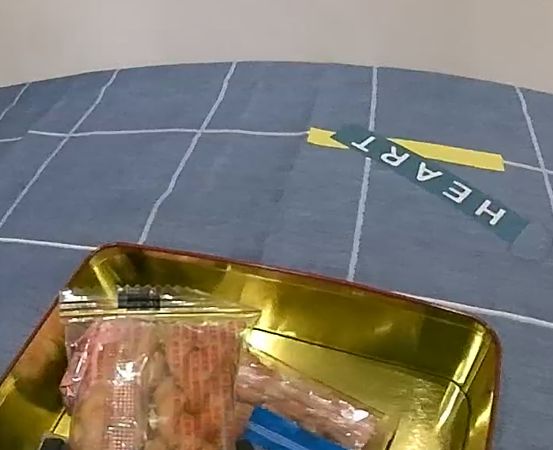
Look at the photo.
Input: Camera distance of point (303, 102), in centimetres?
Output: 36.9cm.
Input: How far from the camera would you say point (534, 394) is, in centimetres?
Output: Its depth is about 18.8cm.
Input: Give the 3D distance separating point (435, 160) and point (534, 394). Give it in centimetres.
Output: 16.3cm or so.
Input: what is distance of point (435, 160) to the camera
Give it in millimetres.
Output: 306mm or so.
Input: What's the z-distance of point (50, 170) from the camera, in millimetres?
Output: I'd estimate 349mm.
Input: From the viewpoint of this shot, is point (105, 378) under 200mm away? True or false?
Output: true
